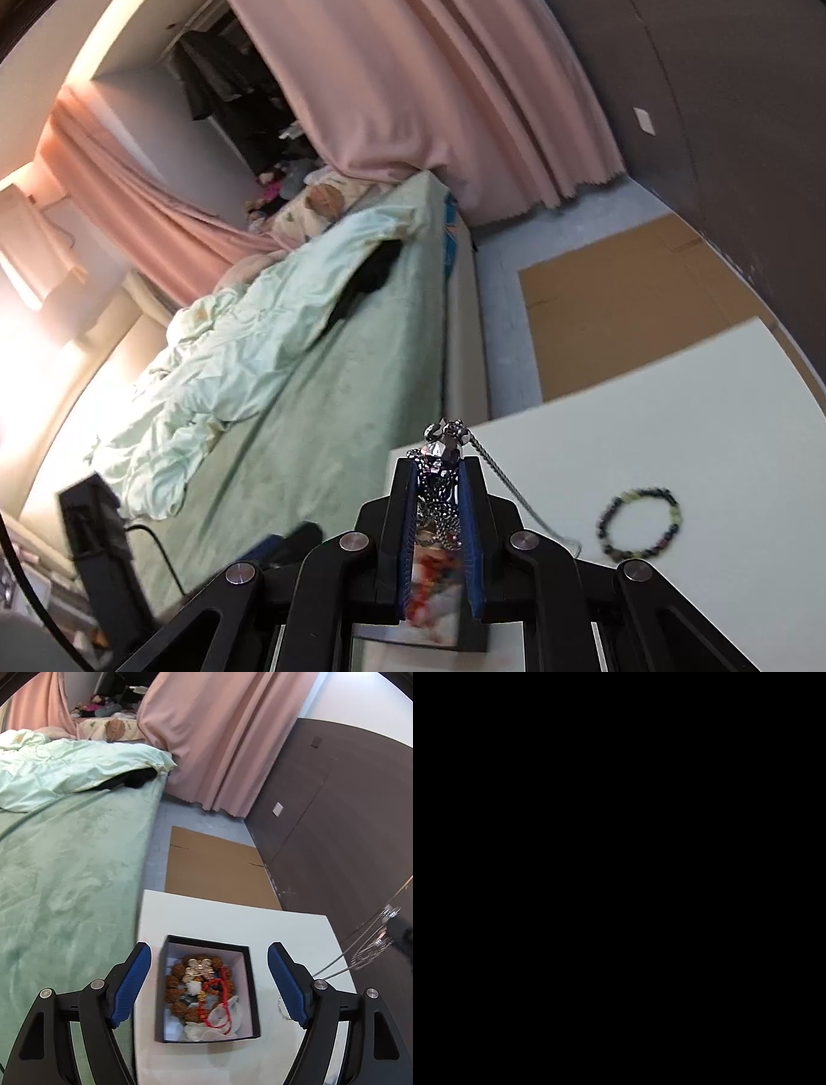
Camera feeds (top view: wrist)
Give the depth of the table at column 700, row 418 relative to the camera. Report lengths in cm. 23.7 cm.
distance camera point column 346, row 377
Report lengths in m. 0.629 m.
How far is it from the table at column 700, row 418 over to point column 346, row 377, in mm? 527 mm.
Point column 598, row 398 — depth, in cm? 31.8 cm.
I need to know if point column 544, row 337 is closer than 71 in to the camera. Yes.
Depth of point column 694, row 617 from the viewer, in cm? 3.8 cm.
